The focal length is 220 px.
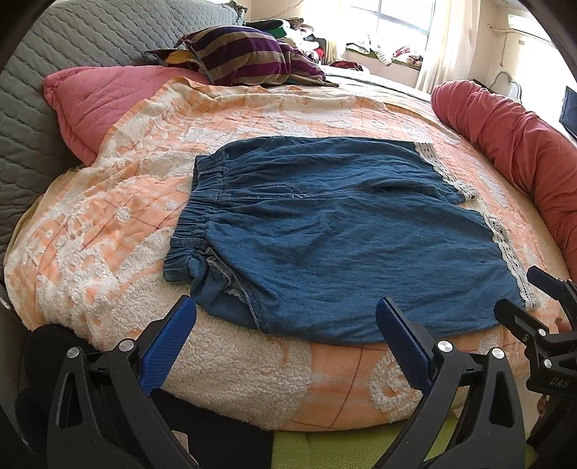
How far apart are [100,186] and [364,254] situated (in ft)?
1.399

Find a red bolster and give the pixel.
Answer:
(516, 152)

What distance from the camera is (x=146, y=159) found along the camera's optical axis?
0.323 metres

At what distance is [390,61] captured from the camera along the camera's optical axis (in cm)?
181.8

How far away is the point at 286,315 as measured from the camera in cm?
15.9

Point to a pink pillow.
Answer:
(105, 101)

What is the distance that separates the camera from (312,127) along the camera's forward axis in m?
0.449

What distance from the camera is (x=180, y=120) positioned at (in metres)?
0.442

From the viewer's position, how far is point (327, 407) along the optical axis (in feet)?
0.438

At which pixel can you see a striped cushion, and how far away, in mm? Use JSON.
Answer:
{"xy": [249, 54], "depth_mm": 523}

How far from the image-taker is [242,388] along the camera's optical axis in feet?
0.453

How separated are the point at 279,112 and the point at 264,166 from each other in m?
0.308

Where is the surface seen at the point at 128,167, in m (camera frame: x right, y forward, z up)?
(-0.287, 0.311, 0.126)

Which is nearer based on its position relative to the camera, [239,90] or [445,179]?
[445,179]

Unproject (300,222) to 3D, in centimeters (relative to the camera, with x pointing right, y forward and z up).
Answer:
(1.5, 23.7, 1.6)

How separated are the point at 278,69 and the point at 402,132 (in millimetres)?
482

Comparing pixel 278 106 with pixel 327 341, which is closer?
pixel 327 341

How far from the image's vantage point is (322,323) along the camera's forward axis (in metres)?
0.159

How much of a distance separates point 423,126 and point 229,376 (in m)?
0.807
